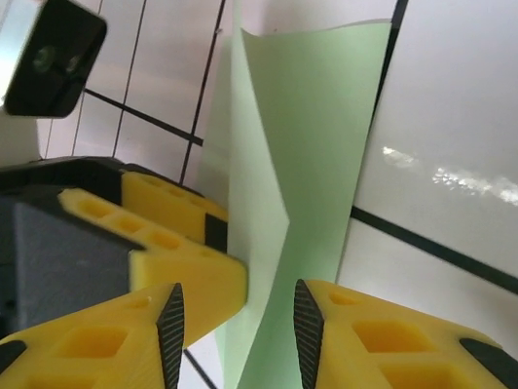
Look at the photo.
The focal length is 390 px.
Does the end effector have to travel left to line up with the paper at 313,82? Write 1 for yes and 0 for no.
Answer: 0
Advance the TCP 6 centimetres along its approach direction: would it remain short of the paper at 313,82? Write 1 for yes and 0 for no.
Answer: 1
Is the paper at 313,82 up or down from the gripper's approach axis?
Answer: up
